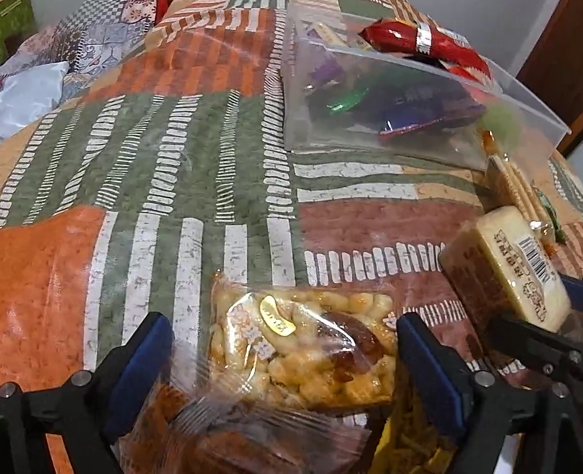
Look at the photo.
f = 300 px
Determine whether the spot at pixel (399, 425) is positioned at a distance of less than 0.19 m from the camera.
yes

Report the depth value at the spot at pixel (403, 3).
0.447 m

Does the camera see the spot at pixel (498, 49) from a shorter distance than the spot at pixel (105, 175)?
no

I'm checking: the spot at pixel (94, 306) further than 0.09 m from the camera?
yes

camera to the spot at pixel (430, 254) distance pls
0.156 m

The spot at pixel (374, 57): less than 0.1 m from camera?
no

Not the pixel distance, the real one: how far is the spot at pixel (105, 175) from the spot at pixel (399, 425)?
0.199 m

